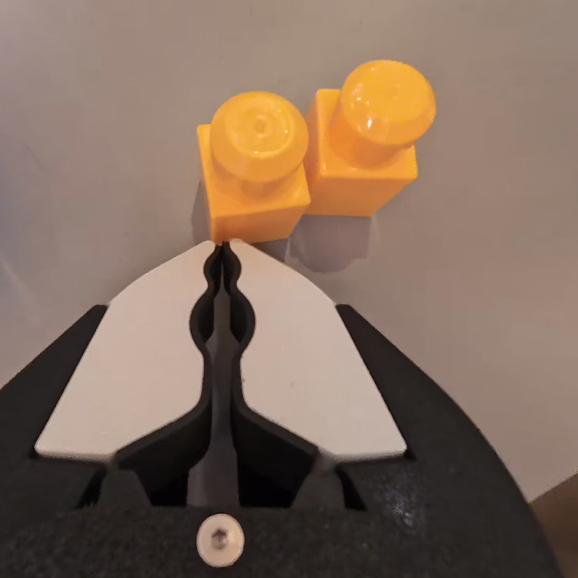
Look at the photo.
Query: For this photo, is the grey table at (16,11) or pixel (265,94) closer to the camera?
(1) pixel (265,94) (2) the grey table at (16,11)
Result: 1
Query: Can you measure pixel (383,23) to the grey table at (16,11)?
(1) 3.2 inches (2) 6.5 inches (3) 4.6 inches (4) 9.3 inches
Result: 2
Query: Pixel (52,327) is how far from the camera?
(1) 11.3 inches (2) 5.3 inches
Result: 2
